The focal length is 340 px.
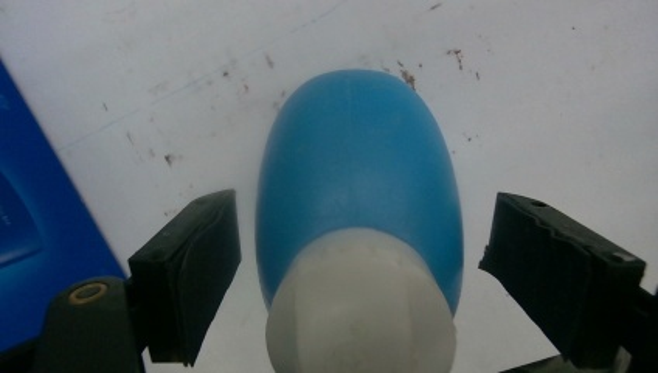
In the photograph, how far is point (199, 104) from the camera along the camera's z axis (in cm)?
23.7

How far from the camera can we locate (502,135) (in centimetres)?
22.6

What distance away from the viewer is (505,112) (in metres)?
0.223

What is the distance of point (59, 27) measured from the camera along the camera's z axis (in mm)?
232

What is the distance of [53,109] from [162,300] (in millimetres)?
258

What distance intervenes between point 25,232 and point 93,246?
47 mm

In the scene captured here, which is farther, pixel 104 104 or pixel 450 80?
pixel 104 104

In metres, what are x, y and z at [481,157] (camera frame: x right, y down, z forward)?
(0.106, -0.019, 0.231)

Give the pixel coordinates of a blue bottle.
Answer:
(357, 171)

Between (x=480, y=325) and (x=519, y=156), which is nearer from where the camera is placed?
(x=519, y=156)

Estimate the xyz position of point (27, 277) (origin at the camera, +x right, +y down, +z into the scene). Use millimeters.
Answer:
(-182, 55, 202)

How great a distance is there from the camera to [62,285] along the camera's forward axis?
220mm

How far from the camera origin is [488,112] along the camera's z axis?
0.224 metres

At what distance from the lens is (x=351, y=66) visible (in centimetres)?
22.3

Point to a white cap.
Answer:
[360,310]

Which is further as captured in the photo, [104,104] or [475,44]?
[104,104]

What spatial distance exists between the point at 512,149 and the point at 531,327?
0.139 metres

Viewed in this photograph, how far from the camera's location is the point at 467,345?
264mm
